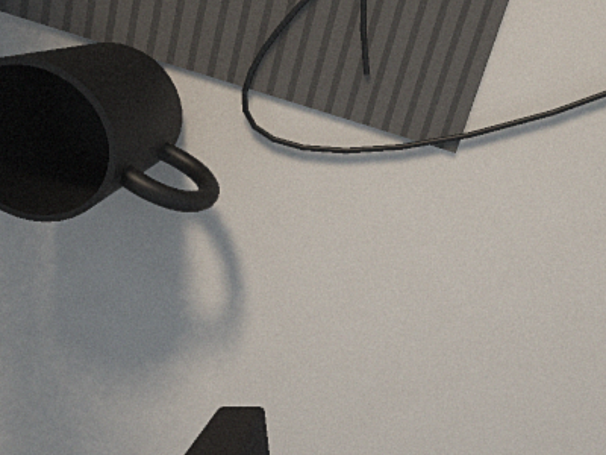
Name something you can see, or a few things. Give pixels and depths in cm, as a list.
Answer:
- mug (61, 137): 35.7 cm

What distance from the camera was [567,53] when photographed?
1.023 feet

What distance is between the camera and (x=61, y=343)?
0.413m

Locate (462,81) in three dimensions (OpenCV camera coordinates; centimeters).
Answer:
(8.3, -7.6, 32.3)

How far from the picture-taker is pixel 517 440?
1.295 feet

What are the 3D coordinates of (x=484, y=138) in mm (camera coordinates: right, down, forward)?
(98, -48, 333)

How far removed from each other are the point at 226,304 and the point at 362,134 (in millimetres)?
130

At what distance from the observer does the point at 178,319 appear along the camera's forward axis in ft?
1.302

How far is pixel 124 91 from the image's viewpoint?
0.292 m

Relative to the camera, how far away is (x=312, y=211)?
14.24 inches

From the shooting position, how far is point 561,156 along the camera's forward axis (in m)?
0.330

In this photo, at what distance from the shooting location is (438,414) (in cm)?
39.6
